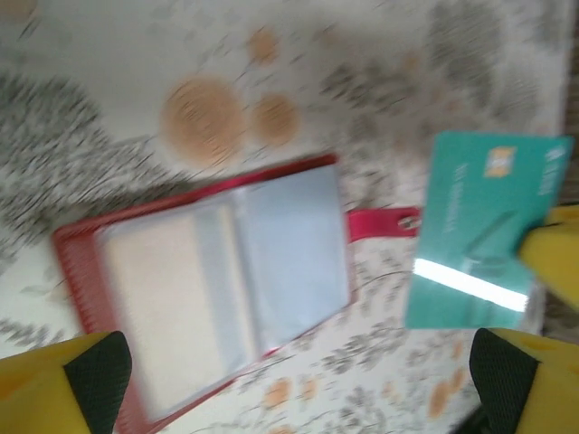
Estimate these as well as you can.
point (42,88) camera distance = 12 centimetres.
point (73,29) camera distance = 13 centimetres.
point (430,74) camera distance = 29 centimetres.
